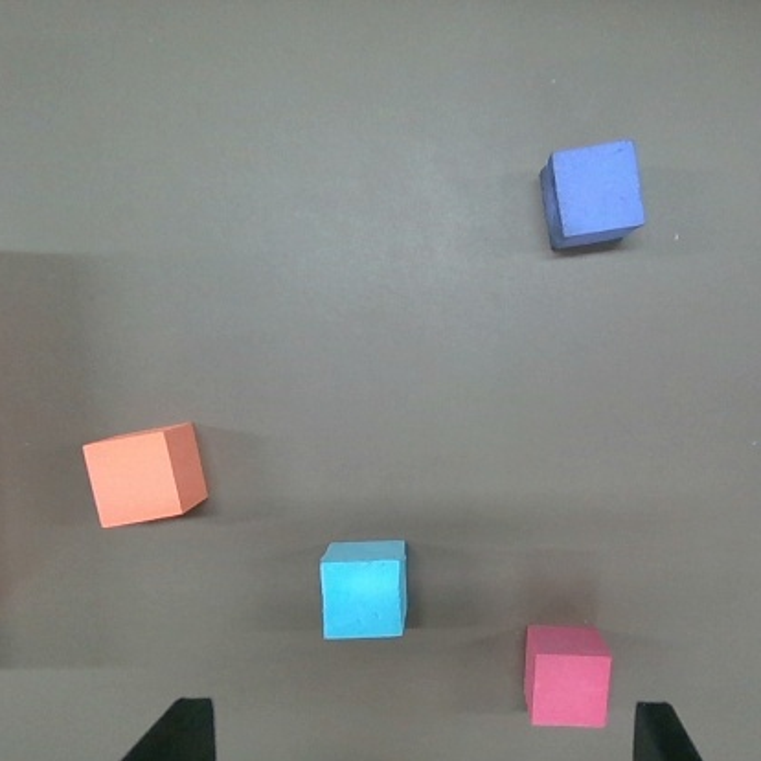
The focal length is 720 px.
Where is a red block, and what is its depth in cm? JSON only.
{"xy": [567, 660], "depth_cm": 54.5}
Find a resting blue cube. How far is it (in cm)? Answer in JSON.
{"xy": [590, 188], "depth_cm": 49.6}
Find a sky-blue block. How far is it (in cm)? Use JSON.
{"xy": [363, 574], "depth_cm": 52.8}
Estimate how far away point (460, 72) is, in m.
0.537
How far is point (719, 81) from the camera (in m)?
0.545
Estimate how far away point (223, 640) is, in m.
0.594
